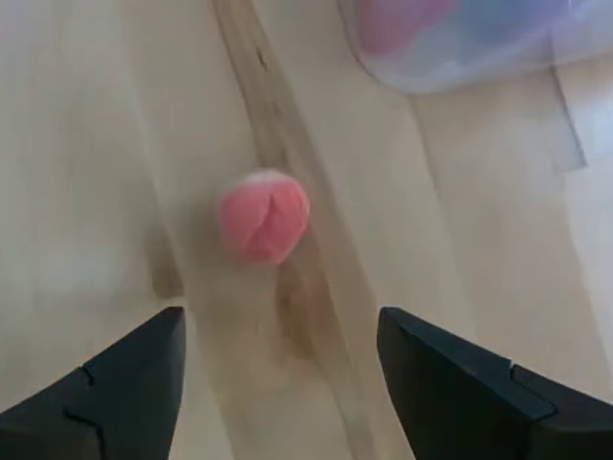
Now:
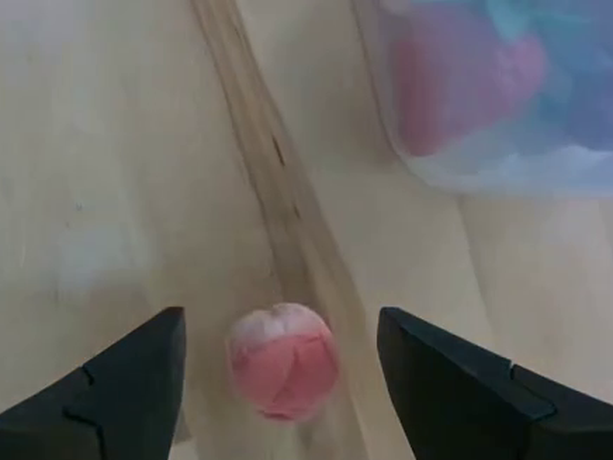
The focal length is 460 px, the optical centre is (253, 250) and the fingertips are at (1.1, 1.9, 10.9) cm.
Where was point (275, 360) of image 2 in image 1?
[254, 203]
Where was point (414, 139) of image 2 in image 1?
[372, 39]
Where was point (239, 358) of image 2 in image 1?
[224, 206]
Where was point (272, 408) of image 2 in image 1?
[252, 246]
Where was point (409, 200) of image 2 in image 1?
[369, 96]
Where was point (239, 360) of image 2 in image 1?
[224, 208]
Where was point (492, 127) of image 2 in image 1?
[435, 26]
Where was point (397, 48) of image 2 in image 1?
out of view
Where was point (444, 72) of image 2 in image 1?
out of view
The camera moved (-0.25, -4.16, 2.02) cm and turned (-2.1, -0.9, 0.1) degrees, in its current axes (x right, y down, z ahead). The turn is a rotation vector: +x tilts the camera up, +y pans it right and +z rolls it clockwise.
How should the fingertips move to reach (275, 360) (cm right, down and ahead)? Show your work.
In image 1: (254, 203)
Lens distortion: small
Without the rotation = (254, 203) rotated by (2.1, 0.9, -0.1) degrees = (261, 186)
Shift in y = 186 − 360 = -174 px
Pixels from centre = 186 − 250 = -64 px
Depth = (focal length × move down − pixels from centre × move ahead) / shift = (460 × (-4.16) − (-64) × 2.02) / (-174) = (-1913.6 − (-129.28)) / (-174) = -1784.32 / (-174) = 10.3 cm
Right of the camera = (x − centre x) × depth / focal length = (275 − 253) × 10.3 / 460 = 0.5 cm
Down from the camera = (y − centre y) × depth / focal length = (360 − 250) × 10.3 / 460 = 2.5 cm
From the fingertips = (right, down, depth) − fingertips = (0.5, 2.5, 10.3) − (1.1, 1.9, 10.9) = (-0.6, 0.6, -0.6) cm
Is that point where the fingertips would close? yes
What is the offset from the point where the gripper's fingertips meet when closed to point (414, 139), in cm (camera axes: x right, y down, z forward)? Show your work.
In image 1: (372, 39)
Lens distortion: small
Without the rotation = (372, 39) rotated by (2.1, 0.9, -0.1) degrees = (382, 17)
Shift in y = 17 − 139 = -122 px
Pixels from centre = 17 − 250 = -233 px
Depth = (focal length × move down − pixels from centre × move ahead) / shift = (460 × (-4.16) − (-233) × 2.02) / (-122) = (-1913.6 − (-470.66)) / (-122) = -1442.94 / (-122) = 11.8 cm
Right of the camera = (x − centre x) × depth / focal length = (414 − 253) × 11.8 / 460 = 4.1 cm
Down from the camera = (y − centre y) × depth / focal length = (139 − 250) × 11.8 / 460 = -2.8 cm
From the fingertips = (right, down, depth) − fingertips = (4.1, -2.8, 11.8) − (1.1, 1.9, 10.9) = (3.0, -4.7, 0.9) cm
Is that point where the fingertips would close? no
